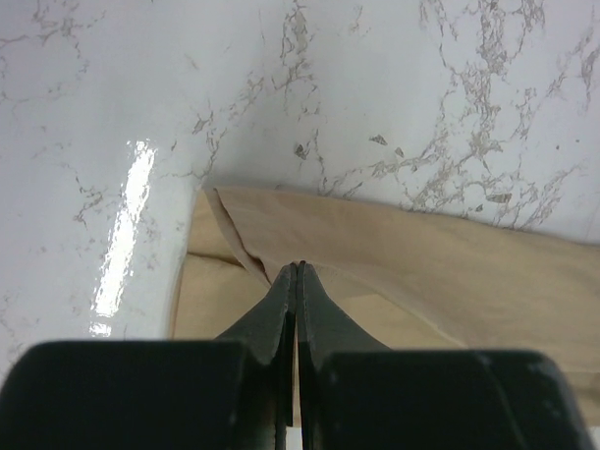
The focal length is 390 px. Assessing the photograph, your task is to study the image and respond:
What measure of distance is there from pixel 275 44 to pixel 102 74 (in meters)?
0.112

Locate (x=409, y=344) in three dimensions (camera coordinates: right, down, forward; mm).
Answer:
(92, 100, 321)

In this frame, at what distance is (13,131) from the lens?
231mm

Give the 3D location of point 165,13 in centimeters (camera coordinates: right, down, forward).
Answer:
(-8.5, -13.3, 24.0)

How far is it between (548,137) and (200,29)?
0.976ft

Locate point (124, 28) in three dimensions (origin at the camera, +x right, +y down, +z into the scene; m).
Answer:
(-0.109, -0.122, 0.236)

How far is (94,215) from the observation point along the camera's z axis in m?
0.252

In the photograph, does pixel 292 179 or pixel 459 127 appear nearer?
pixel 292 179

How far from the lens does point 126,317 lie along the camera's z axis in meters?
0.271

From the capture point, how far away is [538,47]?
31.2 centimetres

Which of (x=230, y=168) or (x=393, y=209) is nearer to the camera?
(x=230, y=168)

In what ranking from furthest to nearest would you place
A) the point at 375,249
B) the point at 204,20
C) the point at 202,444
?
the point at 375,249 > the point at 204,20 > the point at 202,444

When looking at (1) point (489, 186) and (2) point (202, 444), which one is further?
(1) point (489, 186)

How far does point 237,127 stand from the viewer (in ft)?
0.867

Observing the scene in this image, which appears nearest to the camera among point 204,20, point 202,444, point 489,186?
point 202,444

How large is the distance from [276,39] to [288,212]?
0.387ft

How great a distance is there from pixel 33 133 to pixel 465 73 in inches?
12.12

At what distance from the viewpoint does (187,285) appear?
0.274 meters

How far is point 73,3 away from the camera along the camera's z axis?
22.6 cm

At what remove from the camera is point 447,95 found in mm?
300

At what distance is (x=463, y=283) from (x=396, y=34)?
204mm

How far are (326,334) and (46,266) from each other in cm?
24.2

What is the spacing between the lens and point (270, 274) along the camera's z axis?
0.882 feet
